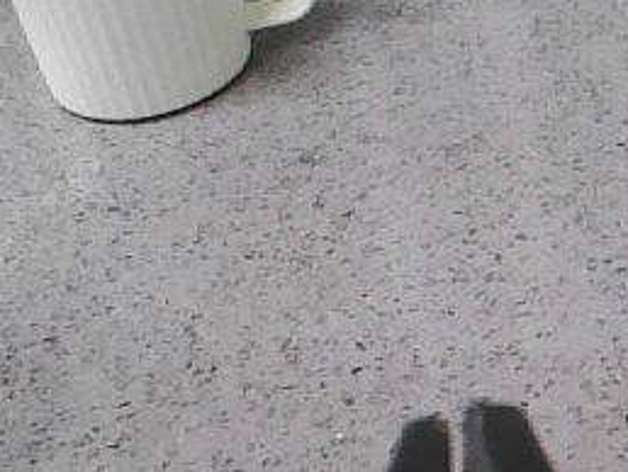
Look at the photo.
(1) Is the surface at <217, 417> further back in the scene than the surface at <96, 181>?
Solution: No
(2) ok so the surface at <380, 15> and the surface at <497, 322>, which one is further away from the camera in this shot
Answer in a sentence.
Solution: The farther one is the surface at <380, 15>.
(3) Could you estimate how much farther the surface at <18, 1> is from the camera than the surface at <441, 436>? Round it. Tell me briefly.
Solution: 31 cm farther.
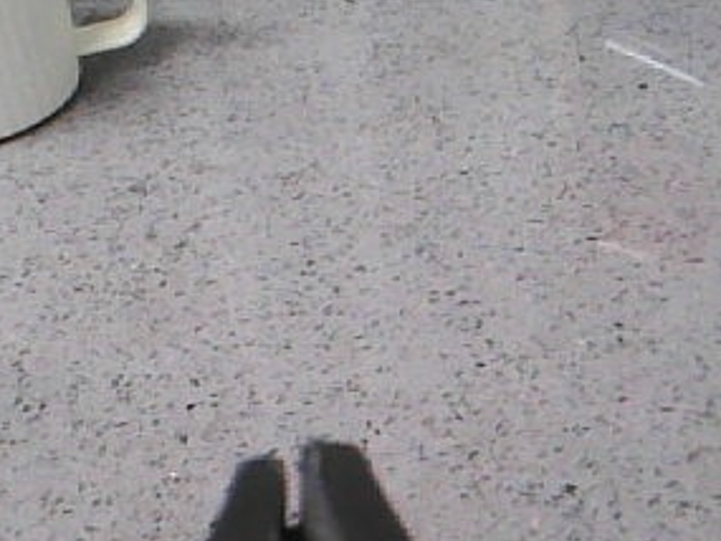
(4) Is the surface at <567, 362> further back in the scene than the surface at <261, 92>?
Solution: No
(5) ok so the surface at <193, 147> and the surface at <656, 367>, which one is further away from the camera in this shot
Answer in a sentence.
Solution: The farther one is the surface at <193, 147>.
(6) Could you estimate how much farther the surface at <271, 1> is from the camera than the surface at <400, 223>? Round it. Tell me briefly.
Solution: 12 cm farther.
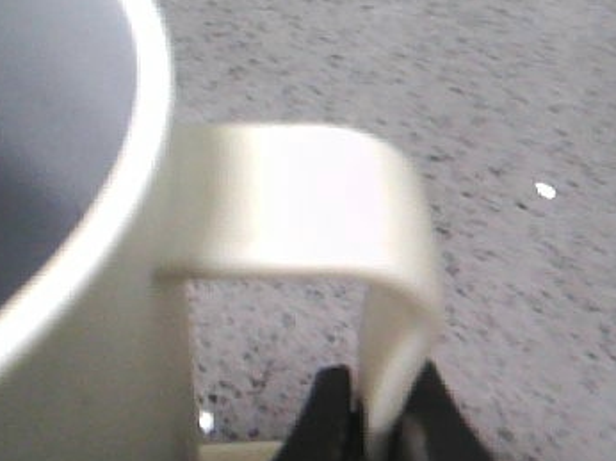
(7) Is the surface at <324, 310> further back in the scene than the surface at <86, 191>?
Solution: Yes
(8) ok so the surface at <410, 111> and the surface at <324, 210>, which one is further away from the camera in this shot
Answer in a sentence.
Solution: The farther one is the surface at <410, 111>.
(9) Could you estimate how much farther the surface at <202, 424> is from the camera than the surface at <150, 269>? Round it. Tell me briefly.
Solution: 12 cm farther.
